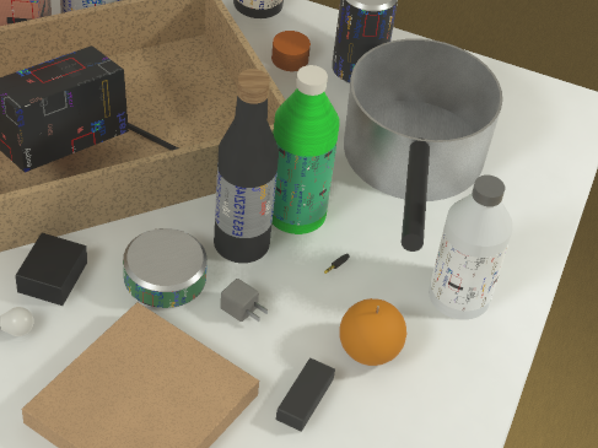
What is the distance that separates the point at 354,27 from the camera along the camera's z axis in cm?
151.5

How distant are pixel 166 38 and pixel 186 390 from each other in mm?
530

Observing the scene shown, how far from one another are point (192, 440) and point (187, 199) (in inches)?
12.76

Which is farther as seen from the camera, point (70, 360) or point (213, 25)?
point (213, 25)

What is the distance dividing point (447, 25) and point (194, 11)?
134.1 centimetres

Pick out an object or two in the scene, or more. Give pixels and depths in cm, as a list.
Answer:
- box (58, 107): 133.1 cm
- bottle (305, 154): 132.1 cm
- charger (241, 301): 130.7 cm

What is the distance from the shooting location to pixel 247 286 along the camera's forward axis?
1.321 meters

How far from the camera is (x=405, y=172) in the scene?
56.22 inches

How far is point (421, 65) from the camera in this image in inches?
60.09

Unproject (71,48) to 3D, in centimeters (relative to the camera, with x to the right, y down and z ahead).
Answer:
(-26.7, -20.6, 154.2)

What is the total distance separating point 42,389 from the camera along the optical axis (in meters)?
1.221

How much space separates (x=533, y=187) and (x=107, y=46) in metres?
0.529

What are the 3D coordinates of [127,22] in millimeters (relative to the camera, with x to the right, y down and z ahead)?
(-203, -238, 1550)

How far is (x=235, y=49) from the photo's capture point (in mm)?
1526

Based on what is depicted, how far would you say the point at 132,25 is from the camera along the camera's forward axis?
5.105ft

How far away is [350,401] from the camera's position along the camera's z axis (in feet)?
4.167
